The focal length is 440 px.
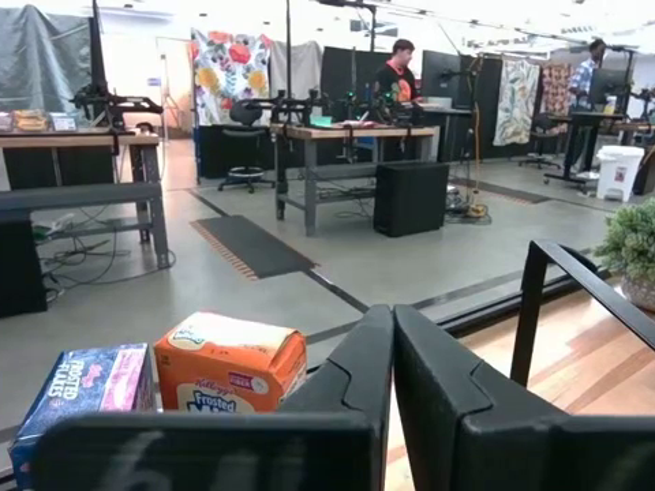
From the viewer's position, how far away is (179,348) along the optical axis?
239 mm

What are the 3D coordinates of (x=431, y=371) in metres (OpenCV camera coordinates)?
(0.017, 0.020, 0.070)

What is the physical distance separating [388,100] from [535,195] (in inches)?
97.11

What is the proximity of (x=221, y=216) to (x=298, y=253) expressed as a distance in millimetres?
1274

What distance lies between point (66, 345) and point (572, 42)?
605.6cm

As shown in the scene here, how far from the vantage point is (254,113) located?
413.0 centimetres

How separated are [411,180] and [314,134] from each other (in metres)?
0.889

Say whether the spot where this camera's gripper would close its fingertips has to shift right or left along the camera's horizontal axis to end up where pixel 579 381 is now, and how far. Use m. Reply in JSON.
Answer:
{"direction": "right", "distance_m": 0.227}

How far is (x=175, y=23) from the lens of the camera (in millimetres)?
4577

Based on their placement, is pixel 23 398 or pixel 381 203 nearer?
pixel 23 398

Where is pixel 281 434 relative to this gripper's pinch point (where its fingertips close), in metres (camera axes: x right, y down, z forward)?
(-0.021, -0.005, -0.073)

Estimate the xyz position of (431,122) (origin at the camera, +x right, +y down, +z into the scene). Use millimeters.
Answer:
(1014, -1196, 4235)

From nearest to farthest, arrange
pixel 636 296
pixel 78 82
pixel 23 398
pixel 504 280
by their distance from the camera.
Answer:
pixel 636 296
pixel 23 398
pixel 504 280
pixel 78 82

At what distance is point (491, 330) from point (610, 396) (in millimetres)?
138

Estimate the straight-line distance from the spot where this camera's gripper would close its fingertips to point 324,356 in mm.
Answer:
2011

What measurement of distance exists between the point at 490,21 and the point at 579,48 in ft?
4.081

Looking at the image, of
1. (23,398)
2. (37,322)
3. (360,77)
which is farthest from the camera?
(360,77)

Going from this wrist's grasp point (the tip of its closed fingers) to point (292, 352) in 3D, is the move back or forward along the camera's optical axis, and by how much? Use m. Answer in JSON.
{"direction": "forward", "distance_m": 0.135}

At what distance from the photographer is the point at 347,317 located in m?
2.423

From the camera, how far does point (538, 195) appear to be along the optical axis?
17.197 feet

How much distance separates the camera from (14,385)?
1864 millimetres

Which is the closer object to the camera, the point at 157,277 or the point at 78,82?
the point at 157,277

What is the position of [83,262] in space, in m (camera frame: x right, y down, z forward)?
(-1.687, 0.119, 3.159)

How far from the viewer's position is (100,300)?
2606 mm

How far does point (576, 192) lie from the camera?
541.3cm

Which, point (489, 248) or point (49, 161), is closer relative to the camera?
point (49, 161)

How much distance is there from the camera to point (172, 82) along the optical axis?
15.649 ft
